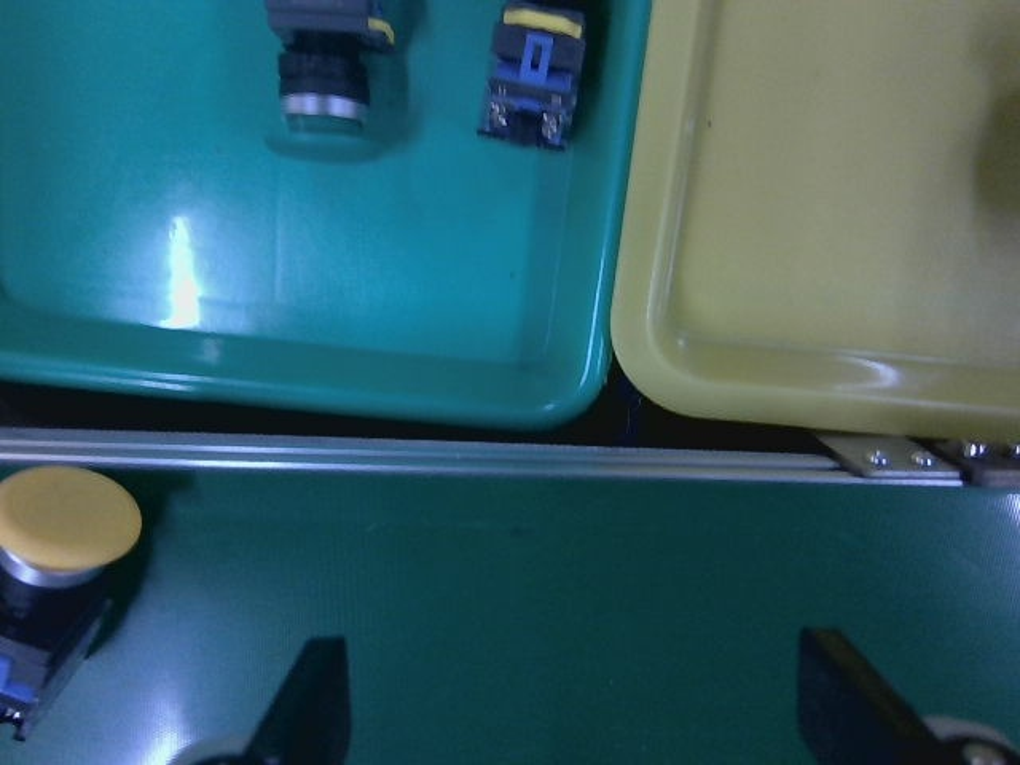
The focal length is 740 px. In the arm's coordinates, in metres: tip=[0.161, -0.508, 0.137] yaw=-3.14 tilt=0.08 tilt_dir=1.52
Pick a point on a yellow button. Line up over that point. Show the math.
Yellow button: pixel (69, 518)
Spot straight below the gripper: (552, 522)
Gap right in the picture: about -0.136 m
Gap up in the picture: about 0.012 m
Picture right, in the arm's axes = (cos(yaw), sin(yaw)) = (cos(-3.14), sin(-3.14)) = (-1.000, -0.002)
Picture up, in the arm's axes = (-sin(yaw), cos(yaw)) = (0.002, -1.000)
Move = gap right * picture right + gap up * picture up = -0.136 * (-1.000, -0.002) + 0.012 * (0.002, -1.000) = (0.136, -0.012) m
Goal = tip + move = (0.161, -0.508) + (0.136, -0.012) = (0.297, -0.520) m
Length of the move = sqrt(0.136^2 + (-0.012)^2) = 0.137 m
Already lined up (within 0.02 m)? 0.137 >= 0.02, so no
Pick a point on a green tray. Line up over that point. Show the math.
Green tray: pixel (411, 270)
Spot straight below the gripper: (552, 522)
Gap right in the picture: about -0.049 m
Gap up in the picture: about 0.076 m
Picture right, in the arm's axes = (cos(yaw), sin(yaw)) = (cos(-3.14), sin(-3.14)) = (-1.000, -0.002)
Picture up, in the arm's axes = (-sin(yaw), cos(yaw)) = (0.002, -1.000)
Move = gap right * picture right + gap up * picture up = -0.049 * (-1.000, -0.002) + 0.076 * (0.002, -1.000) = (0.049, -0.076) m
Goal = tip + move = (0.161, -0.508) + (0.049, -0.076) = (0.210, -0.584) m
Length of the move = sqrt(0.049^2 + (-0.076)^2) = 0.090 m
Already lined up (within 0.02 m)? 0.090 >= 0.02, so no
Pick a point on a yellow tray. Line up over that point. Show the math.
Yellow tray: pixel (819, 271)
Spot straight below the gripper: (552, 522)
Gap right in the picture: about 0.105 m
Gap up in the picture: about 0.073 m
Picture right, in the arm's axes = (cos(yaw), sin(yaw)) = (cos(-3.14), sin(-3.14)) = (-1.000, -0.002)
Picture up, in the arm's axes = (-sin(yaw), cos(yaw)) = (0.002, -1.000)
Move = gap right * picture right + gap up * picture up = 0.105 * (-1.000, -0.002) + 0.073 * (0.002, -1.000) = (-0.105, -0.073) m
Goal = tip + move = (0.161, -0.508) + (-0.105, -0.073) = (0.056, -0.581) m
Length of the move = sqrt((-0.105)^2 + (-0.073)^2) = 0.128 m
Already lined up (within 0.02 m)? 0.128 >= 0.02, so no
